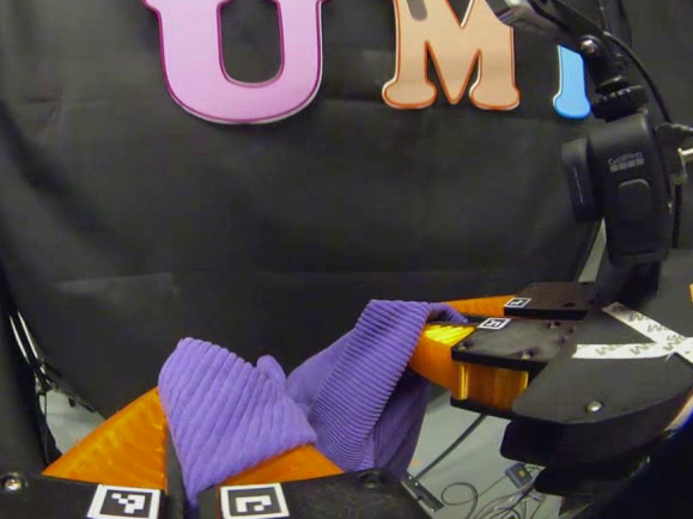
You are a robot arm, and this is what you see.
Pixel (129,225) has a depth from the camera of 386 mm.
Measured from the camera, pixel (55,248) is 370 mm away.
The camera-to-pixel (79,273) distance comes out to 387 mm.
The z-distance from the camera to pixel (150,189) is 381 mm.
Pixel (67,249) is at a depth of 375 mm.
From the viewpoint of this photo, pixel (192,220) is 405 mm away.
